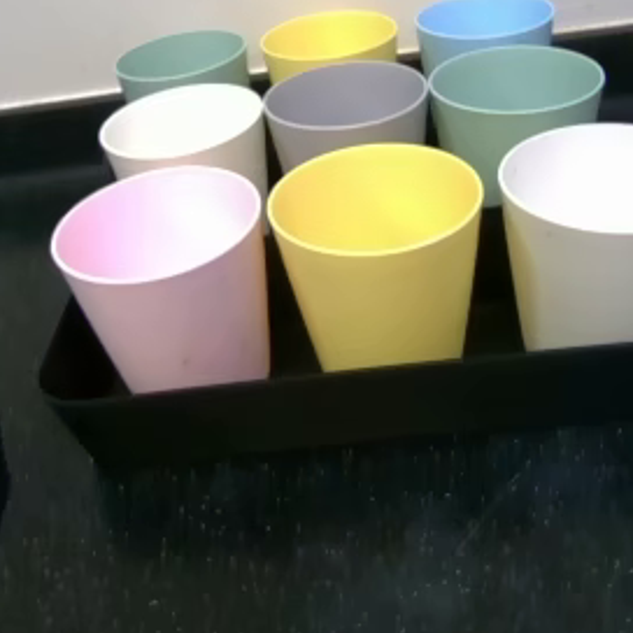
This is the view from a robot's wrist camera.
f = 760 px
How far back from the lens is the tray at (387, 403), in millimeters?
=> 268 millimeters
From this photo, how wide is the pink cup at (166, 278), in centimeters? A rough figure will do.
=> 7 centimeters
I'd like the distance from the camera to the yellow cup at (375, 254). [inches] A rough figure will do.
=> 9 inches
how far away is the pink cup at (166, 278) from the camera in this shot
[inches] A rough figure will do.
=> 9 inches
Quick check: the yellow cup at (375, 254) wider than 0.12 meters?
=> no
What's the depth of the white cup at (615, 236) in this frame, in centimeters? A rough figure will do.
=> 23 centimeters
